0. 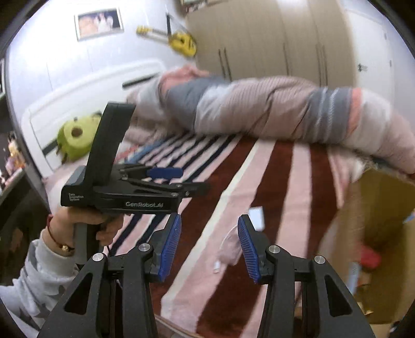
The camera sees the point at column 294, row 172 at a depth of 39 cm.
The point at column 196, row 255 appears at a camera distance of 28 cm.
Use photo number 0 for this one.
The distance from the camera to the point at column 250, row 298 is 19 cm.
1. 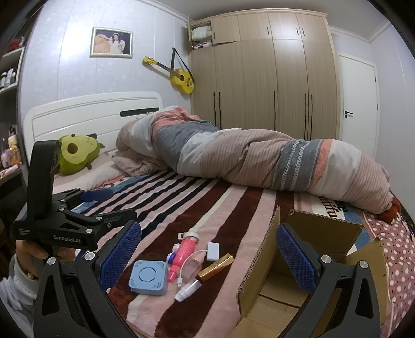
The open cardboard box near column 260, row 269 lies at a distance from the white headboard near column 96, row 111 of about 142 cm.
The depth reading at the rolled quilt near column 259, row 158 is 60 cm.
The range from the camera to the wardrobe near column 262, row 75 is 168 cm.
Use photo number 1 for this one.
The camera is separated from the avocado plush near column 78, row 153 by 76 cm.
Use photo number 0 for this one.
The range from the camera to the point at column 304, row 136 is 48 cm.
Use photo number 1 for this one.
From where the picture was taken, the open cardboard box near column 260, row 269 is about 17 cm away.
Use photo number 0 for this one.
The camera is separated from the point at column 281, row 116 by 48 cm.
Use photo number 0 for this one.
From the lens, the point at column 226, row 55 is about 165 cm away.
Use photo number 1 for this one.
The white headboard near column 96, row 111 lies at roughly 99 cm from the camera.
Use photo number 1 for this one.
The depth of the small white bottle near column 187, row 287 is 26 cm.
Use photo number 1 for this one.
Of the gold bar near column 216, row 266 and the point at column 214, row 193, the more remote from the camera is the point at column 214, row 193.
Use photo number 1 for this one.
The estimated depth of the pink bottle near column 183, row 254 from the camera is 34 cm.
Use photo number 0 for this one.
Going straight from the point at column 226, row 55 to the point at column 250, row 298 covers 232 cm.
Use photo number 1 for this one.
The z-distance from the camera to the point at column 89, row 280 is 5 cm.
